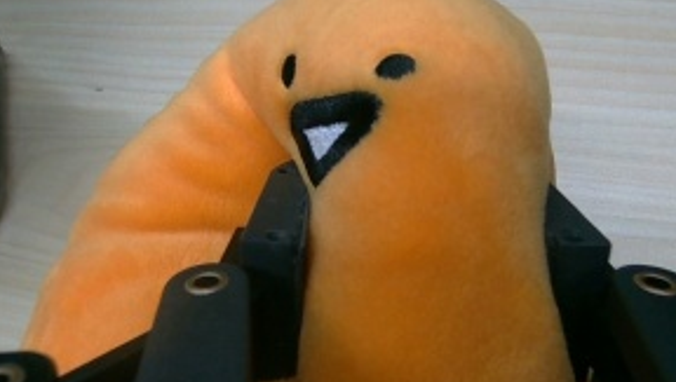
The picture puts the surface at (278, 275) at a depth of 7.6 centimetres.
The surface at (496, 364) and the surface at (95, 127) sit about 20.4 centimetres from each other.
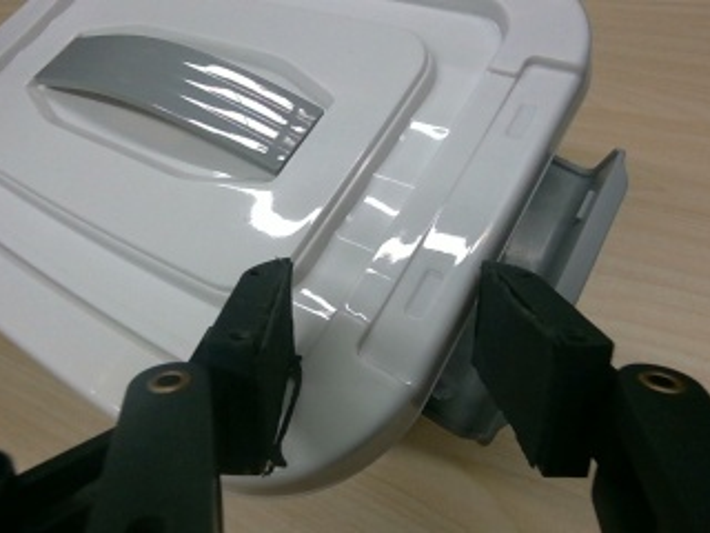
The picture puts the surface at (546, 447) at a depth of 7.3 centimetres.
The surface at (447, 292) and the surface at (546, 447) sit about 3.5 centimetres from each other.
